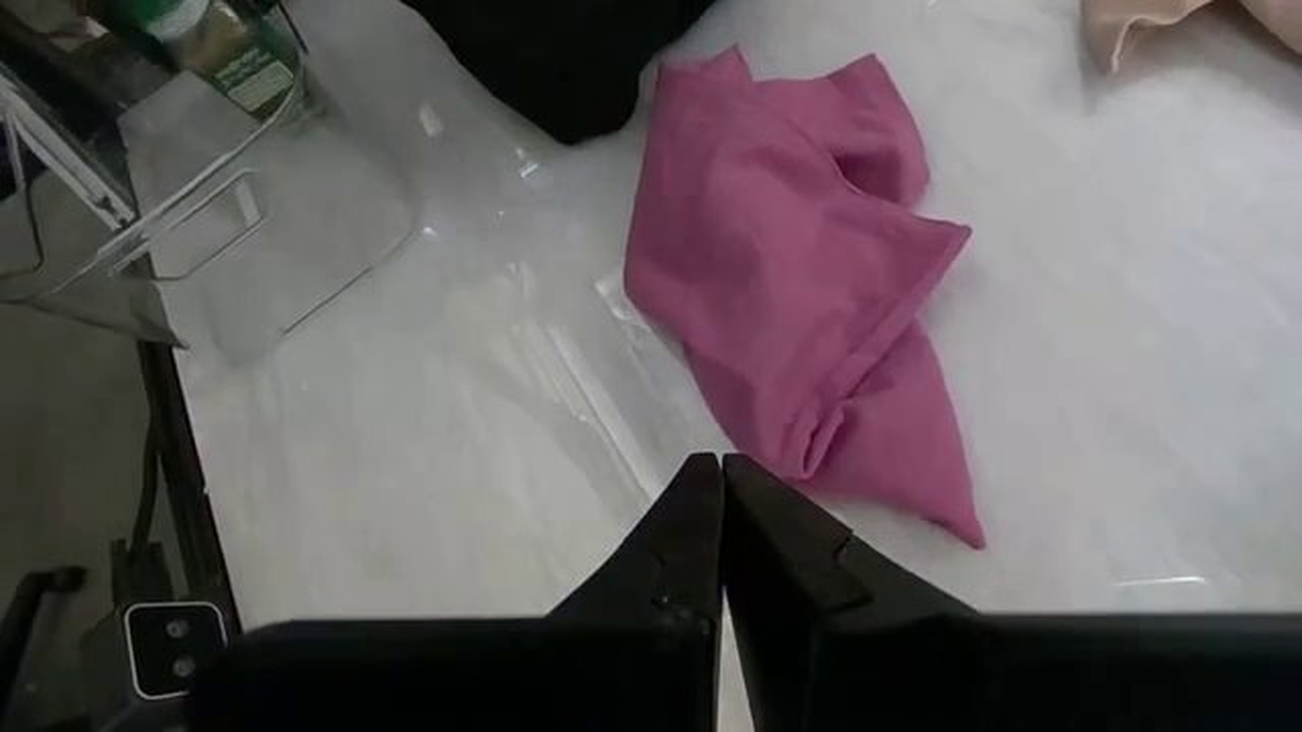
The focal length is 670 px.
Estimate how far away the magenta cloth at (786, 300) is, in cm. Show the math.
Real size ≈ 12.1 cm
Endpoints: (638, 308), (931, 294)
Size in the image = √((931 - 638)² + (308 - 294)²) = 293 px
Depth = focal length · real size / size in the image = 670 · 12.1 / 293 = 27.7 cm
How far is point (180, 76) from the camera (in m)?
0.50
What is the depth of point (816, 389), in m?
0.25
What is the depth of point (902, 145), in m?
0.30
